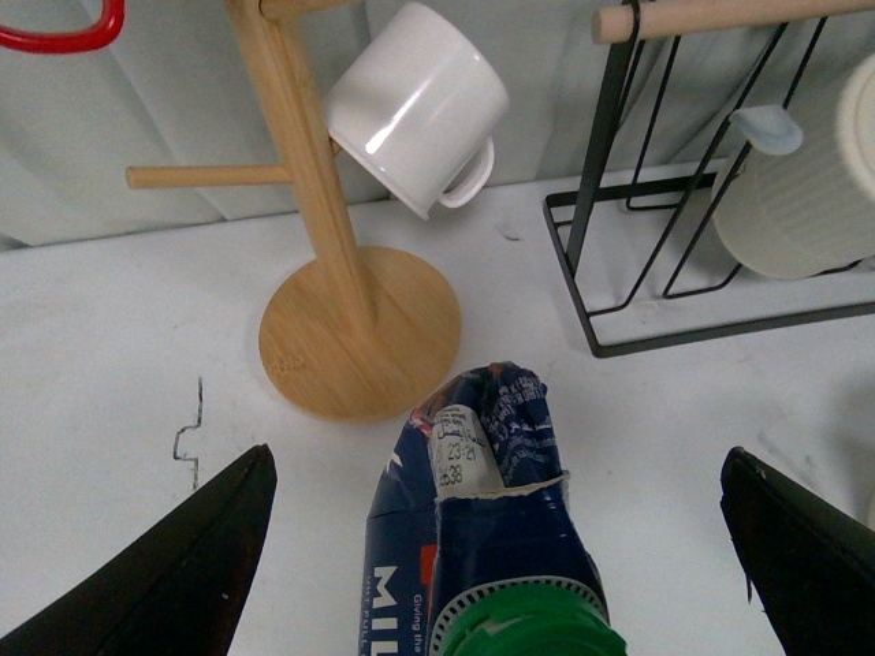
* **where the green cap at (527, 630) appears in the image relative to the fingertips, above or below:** below
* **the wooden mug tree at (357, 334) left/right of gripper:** left
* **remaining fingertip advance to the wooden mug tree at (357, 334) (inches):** 8.1
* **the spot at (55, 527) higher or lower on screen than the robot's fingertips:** lower
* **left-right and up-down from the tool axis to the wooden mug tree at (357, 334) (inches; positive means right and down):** [-2.2, 3.6]
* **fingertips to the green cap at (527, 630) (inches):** 1.3
